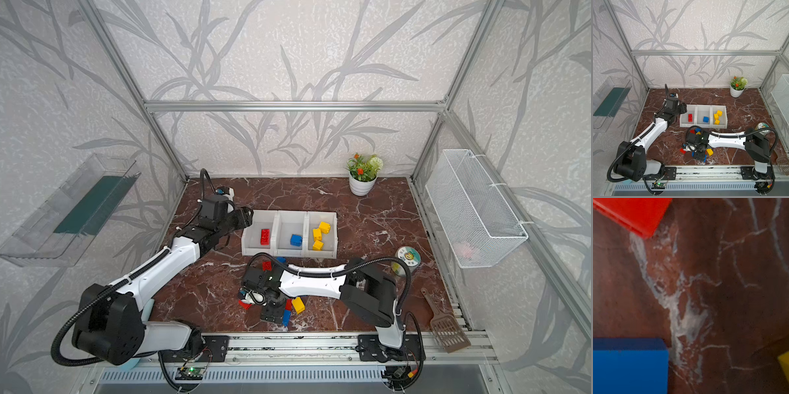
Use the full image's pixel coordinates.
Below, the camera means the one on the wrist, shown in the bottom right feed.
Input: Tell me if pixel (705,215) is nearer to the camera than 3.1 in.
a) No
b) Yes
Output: a
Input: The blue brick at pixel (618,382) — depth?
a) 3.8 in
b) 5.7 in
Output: a
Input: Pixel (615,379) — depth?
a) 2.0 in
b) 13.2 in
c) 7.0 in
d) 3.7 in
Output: d
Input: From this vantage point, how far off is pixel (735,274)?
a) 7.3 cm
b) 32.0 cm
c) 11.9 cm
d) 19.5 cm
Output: c
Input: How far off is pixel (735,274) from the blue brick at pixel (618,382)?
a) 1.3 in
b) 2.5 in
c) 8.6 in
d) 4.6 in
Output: b
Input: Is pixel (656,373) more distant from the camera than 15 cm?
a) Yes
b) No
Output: b
